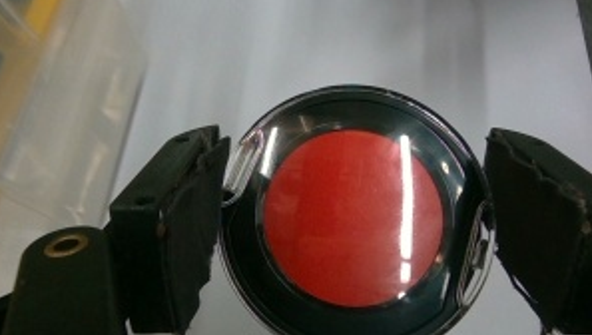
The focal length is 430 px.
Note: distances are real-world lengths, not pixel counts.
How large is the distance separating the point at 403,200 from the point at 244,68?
218 millimetres

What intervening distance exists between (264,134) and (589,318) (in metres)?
0.066

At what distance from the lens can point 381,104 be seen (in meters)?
0.088

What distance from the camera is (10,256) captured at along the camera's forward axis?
0.244 metres

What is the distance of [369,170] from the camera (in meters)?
0.085

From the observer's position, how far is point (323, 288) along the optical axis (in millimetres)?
78

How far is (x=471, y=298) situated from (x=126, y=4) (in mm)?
309

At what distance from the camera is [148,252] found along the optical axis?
0.223 ft

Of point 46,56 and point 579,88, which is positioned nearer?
point 46,56

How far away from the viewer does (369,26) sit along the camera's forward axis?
28.9 cm

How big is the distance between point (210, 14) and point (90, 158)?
0.428 ft

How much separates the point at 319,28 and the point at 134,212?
0.817 ft

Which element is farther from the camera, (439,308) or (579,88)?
(579,88)

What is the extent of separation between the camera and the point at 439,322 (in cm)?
7.6

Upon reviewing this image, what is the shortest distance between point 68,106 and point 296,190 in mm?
129

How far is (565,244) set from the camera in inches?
2.74

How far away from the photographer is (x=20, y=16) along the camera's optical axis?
0.792 ft

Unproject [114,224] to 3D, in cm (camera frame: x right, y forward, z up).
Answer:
(-2.7, 6.7, -0.9)

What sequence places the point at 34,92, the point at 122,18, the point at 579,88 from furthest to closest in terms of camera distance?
the point at 579,88 > the point at 122,18 > the point at 34,92

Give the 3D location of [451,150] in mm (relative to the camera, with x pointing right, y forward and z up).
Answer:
(31, 85, 3)

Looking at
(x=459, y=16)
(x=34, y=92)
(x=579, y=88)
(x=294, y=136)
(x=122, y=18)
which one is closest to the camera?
(x=294, y=136)

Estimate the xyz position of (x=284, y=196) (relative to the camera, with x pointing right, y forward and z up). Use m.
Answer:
(-0.002, 0.084, -0.005)

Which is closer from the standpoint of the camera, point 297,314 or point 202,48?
point 297,314
